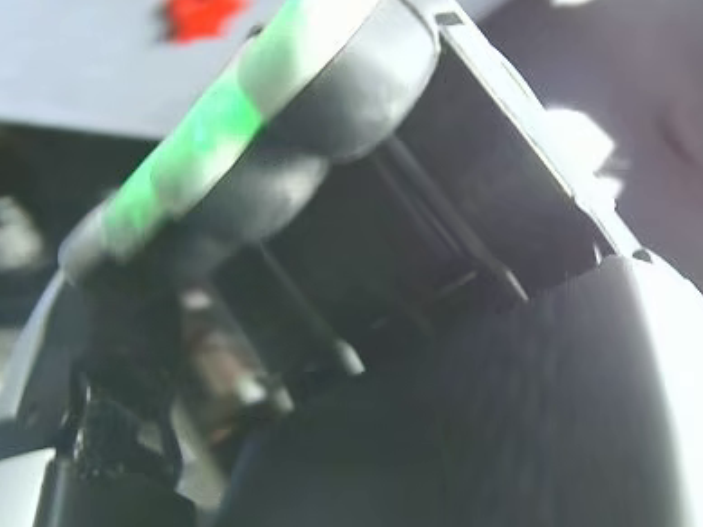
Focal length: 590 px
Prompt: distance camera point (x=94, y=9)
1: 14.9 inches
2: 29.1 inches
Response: 1: 14.9 inches

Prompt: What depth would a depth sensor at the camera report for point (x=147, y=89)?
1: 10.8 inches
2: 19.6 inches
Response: 2: 19.6 inches

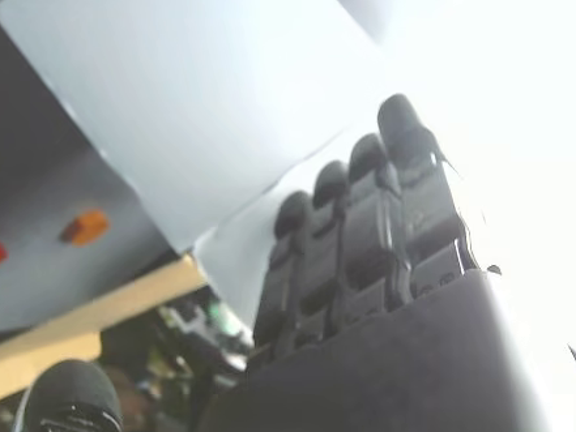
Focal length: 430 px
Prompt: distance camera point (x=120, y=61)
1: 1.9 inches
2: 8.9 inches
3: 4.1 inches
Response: 2: 8.9 inches

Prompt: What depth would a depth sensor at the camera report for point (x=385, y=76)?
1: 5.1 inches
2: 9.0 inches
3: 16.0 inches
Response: 2: 9.0 inches

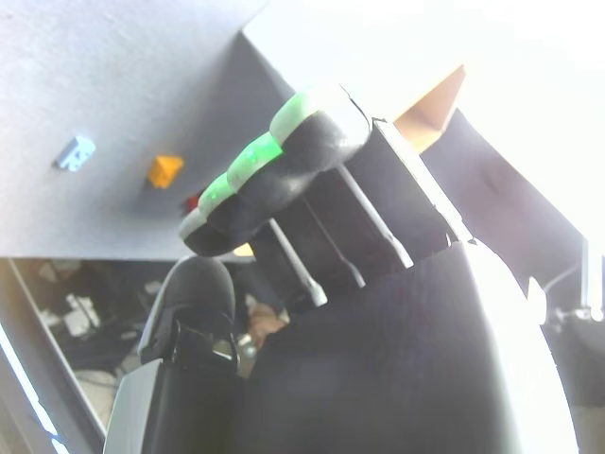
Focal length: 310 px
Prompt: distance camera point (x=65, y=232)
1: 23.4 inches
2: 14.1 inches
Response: 2: 14.1 inches

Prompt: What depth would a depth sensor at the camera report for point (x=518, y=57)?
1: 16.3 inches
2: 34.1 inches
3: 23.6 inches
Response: 1: 16.3 inches

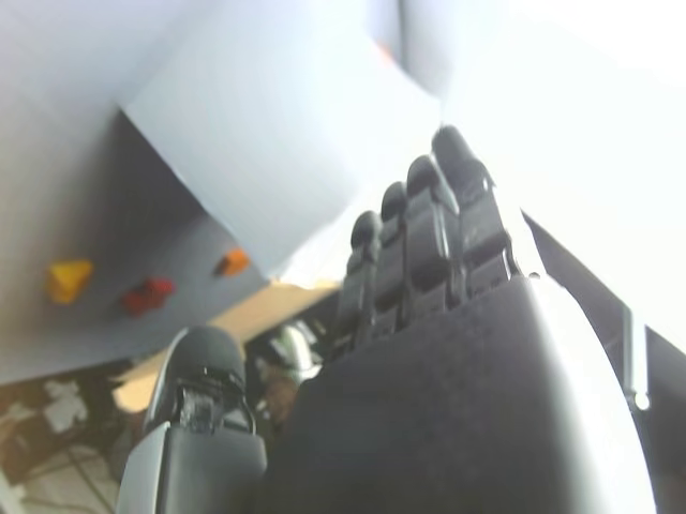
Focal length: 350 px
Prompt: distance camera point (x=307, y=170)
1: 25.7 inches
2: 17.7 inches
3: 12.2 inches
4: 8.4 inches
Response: 4: 8.4 inches

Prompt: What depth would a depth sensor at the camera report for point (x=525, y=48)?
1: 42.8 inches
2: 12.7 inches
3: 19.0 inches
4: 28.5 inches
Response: 2: 12.7 inches

